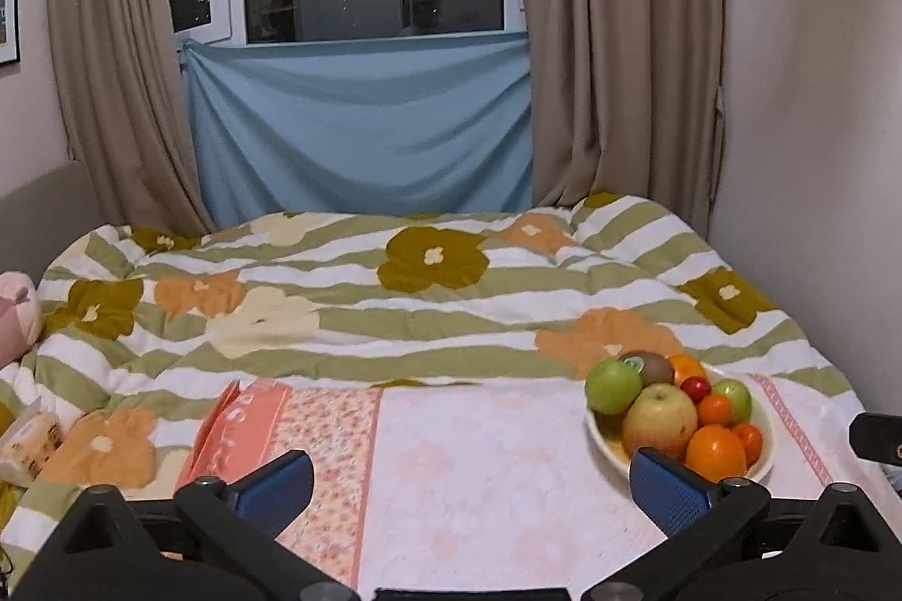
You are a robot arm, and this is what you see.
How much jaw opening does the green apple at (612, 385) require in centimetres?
About 4.9 cm
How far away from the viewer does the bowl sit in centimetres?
About 46.7 cm
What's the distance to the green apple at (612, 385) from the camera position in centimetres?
About 44.1 cm
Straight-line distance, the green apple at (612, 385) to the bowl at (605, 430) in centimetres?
About 5.3 cm
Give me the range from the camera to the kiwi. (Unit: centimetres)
About 46.2 cm
